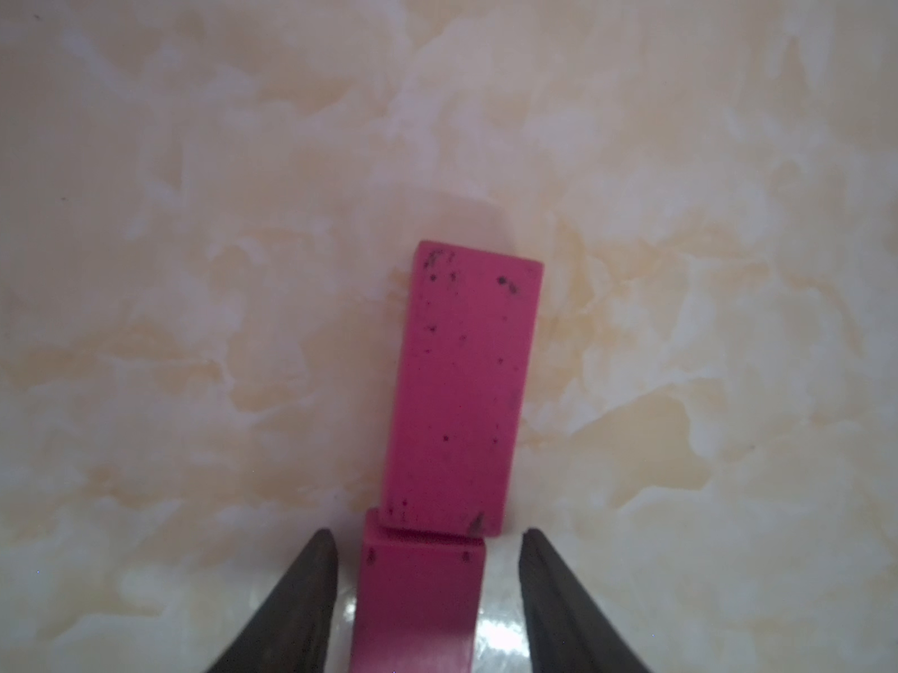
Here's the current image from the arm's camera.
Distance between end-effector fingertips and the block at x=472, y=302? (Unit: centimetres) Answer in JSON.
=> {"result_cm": 5.9}
